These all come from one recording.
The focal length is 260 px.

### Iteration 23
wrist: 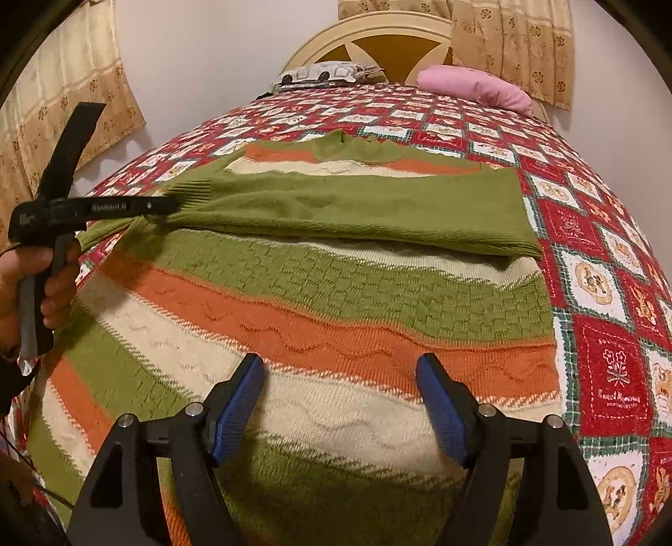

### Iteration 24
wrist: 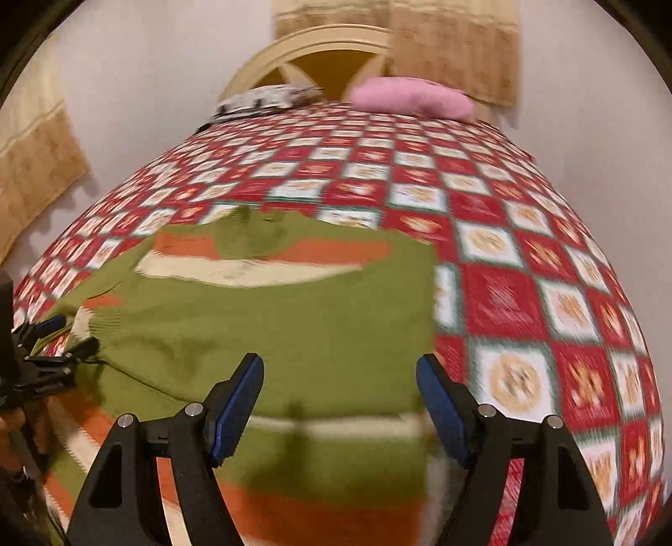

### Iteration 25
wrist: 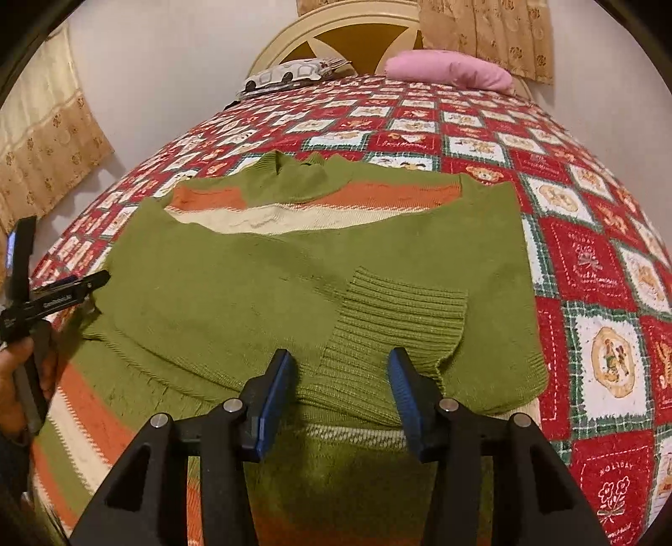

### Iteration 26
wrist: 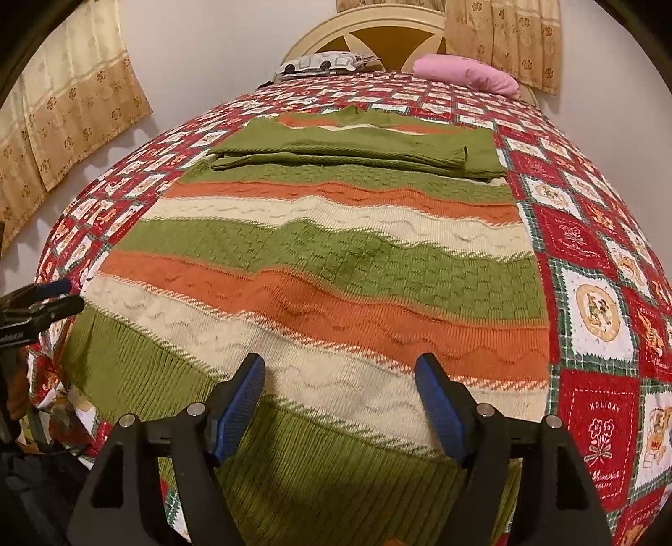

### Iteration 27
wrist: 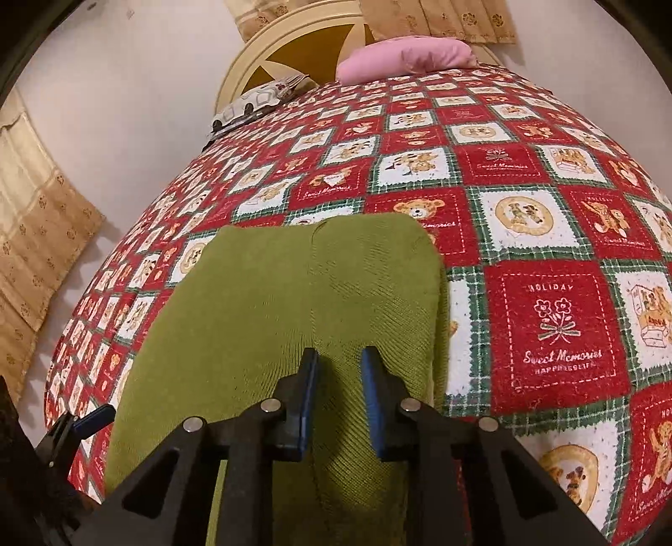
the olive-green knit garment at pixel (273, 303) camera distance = 153mm
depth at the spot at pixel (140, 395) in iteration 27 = 132mm
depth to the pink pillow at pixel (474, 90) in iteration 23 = 736mm
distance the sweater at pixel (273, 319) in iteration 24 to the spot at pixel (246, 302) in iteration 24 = 37mm
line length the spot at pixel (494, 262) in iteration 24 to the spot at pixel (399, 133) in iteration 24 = 575mm
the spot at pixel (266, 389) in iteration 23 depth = 106mm
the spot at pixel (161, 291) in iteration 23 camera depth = 161mm
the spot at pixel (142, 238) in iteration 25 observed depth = 215mm
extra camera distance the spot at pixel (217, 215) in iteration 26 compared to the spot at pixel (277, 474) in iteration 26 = 118mm
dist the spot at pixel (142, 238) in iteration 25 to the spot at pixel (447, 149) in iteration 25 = 368mm
